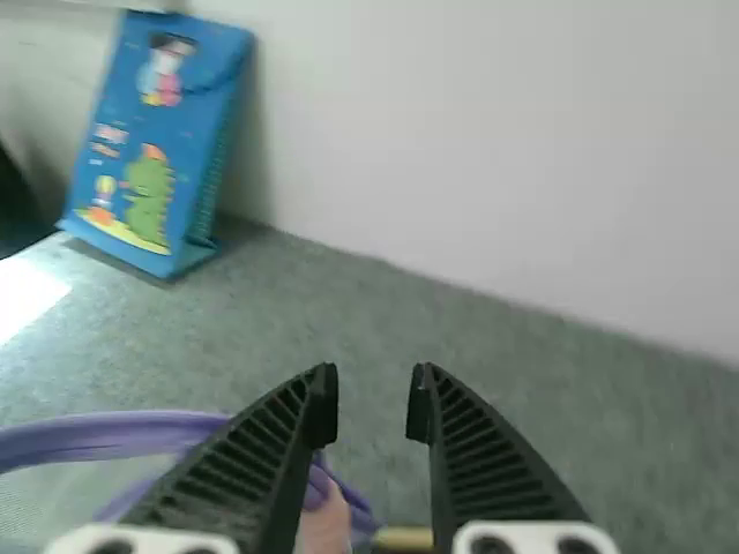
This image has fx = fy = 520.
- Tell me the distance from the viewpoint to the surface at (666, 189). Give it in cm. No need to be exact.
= 39
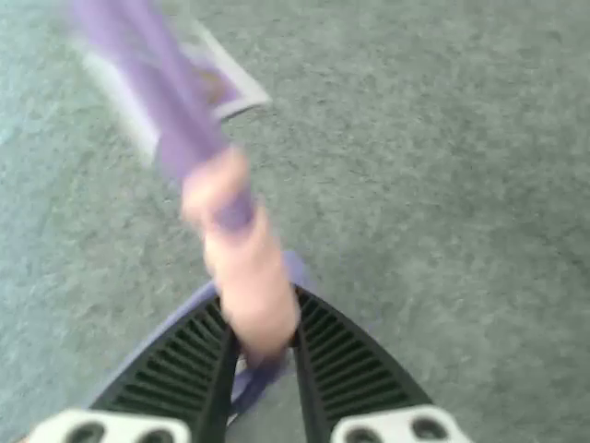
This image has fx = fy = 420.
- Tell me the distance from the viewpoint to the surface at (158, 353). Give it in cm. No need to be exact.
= 9
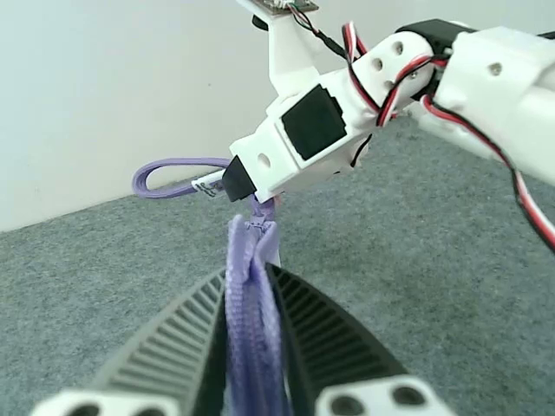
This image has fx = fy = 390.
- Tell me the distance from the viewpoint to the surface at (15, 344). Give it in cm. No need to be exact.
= 43
